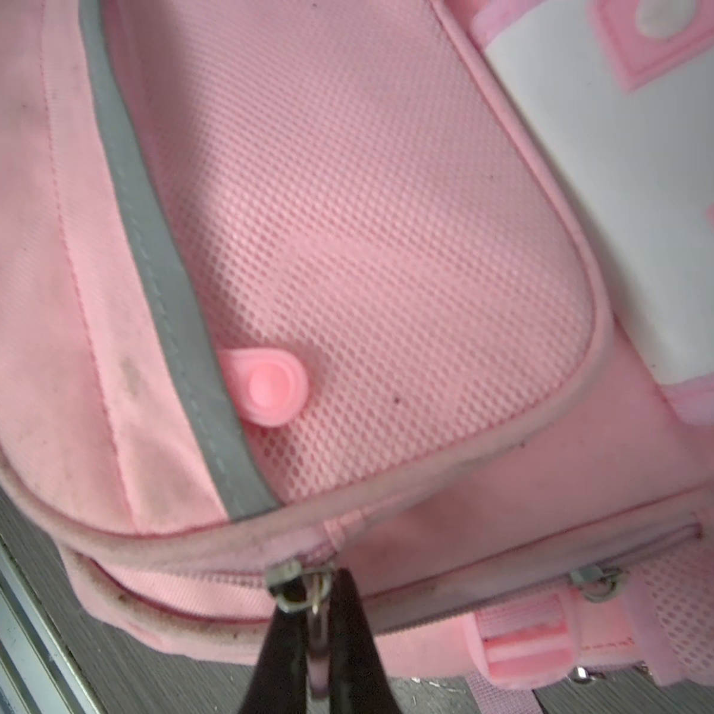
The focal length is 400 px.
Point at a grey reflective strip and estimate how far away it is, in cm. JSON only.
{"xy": [191, 360], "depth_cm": 7.5}
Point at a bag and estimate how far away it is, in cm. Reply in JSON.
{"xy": [291, 348], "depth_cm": 7.8}
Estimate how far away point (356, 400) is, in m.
0.08
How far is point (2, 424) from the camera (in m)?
0.09
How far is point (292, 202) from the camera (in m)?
0.08
